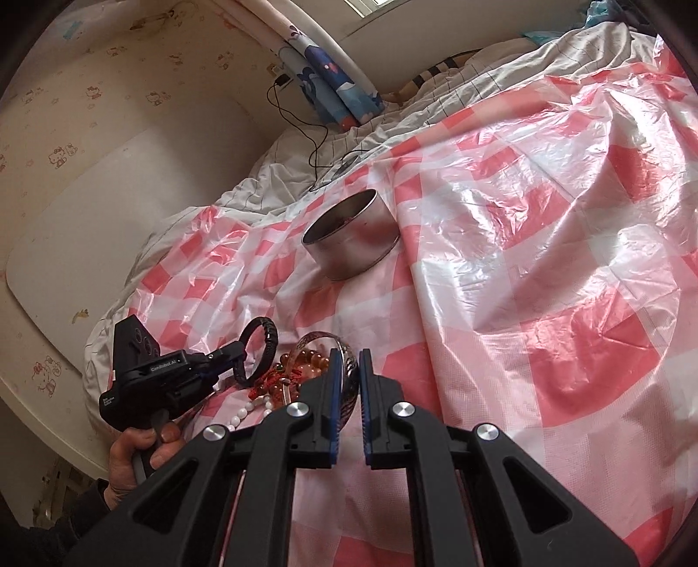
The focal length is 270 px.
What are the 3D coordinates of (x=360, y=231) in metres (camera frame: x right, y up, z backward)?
(0.010, 0.059, -0.252)

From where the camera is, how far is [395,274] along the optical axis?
21.9 centimetres

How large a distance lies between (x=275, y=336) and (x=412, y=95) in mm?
1027

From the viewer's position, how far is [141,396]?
0.189 meters

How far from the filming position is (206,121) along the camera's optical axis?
38.19 inches

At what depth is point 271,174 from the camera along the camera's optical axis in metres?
0.835

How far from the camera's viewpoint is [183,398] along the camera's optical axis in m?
0.236

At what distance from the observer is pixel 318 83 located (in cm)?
77.2

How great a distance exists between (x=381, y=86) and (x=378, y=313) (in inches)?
43.66

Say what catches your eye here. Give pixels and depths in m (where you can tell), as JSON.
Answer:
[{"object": "bangle", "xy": [344, 349]}, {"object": "tin", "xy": [354, 236], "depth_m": 0.252}]

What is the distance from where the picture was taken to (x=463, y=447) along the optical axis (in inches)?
2.58

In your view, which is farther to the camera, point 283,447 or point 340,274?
point 340,274

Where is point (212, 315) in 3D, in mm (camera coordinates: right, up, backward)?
(-246, -39, -436)

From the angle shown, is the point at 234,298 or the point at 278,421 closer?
the point at 278,421

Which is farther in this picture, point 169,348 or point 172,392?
point 169,348

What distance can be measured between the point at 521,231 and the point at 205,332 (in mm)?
460

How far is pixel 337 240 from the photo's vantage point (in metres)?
0.256

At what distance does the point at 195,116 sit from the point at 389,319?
137.9 cm
